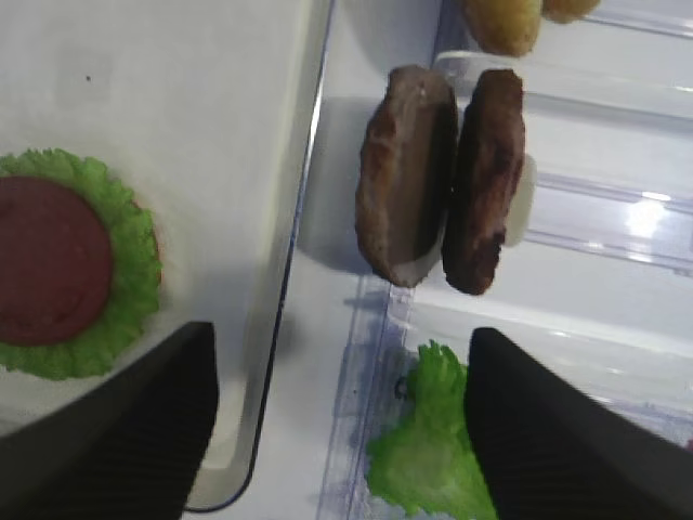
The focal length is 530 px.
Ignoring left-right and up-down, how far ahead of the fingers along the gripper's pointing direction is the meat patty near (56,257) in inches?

5.4 inches.

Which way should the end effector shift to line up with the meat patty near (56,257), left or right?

My answer: left.

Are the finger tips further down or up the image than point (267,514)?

The finger tips are further up in the image.

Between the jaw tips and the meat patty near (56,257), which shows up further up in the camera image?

The meat patty near (56,257) is further up in the camera image.

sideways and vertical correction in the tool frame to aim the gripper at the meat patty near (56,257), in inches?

Go 5.6 inches to the left and 1.4 inches down.

